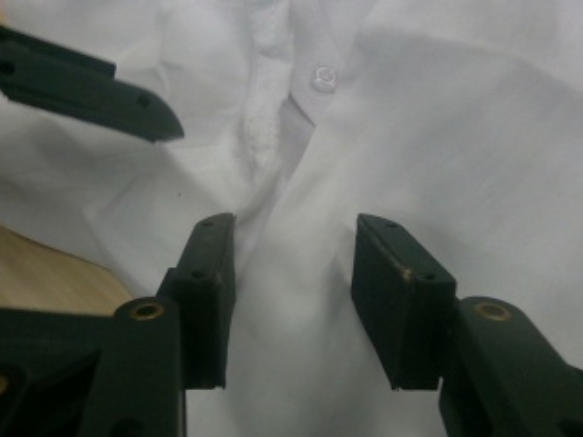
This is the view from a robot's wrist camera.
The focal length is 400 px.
Tell me how far into the scene the button seen at [321, 77] sits, measured from the camera. (Unit: inches)
5.6
Which is the more distant of the surface at [485, 303] and the surface at [368, 403]?
surface at [368, 403]
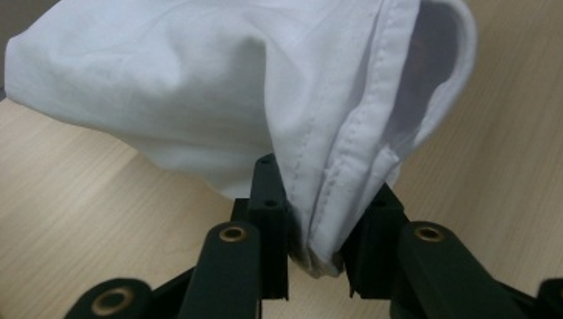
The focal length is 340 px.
Tell me how far into the scene the table seen at [71, 203] sits, measured from the camera. (Unit: inches)
9.7
Which is the more distant of the cloth seen at [211, 87] and the surface at [322, 194]?
cloth seen at [211, 87]
